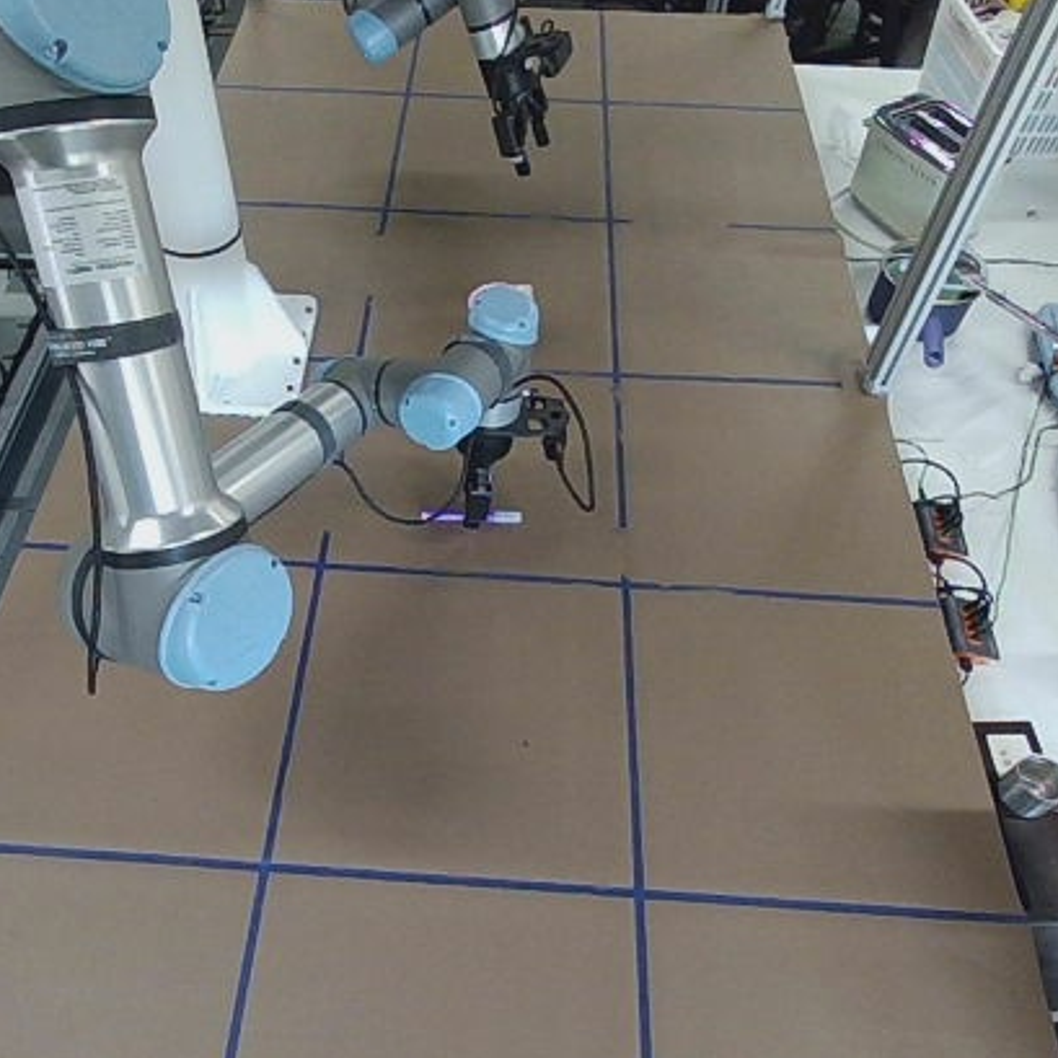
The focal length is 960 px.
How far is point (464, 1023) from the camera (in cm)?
93.4
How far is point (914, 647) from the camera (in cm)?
118.3
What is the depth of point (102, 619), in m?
0.752
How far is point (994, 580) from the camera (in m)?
1.344
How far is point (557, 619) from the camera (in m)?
1.205
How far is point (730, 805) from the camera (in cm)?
106.2
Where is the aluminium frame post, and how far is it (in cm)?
(1036, 55), 103.0 cm
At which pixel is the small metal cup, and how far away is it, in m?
(1033, 787), 1.087 m
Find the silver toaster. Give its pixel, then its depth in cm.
(911, 146), 175.1 cm
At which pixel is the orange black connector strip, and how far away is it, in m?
(971, 616), 1.280 m
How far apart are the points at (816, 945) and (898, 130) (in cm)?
154.4
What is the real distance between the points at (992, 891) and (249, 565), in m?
0.845
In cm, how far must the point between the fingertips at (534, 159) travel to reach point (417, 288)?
27.1
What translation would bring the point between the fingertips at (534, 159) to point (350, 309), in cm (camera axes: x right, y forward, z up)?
-29.6, 3.1, -23.0
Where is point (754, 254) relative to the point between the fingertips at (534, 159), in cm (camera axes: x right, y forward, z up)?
38.7, 11.3, -11.2
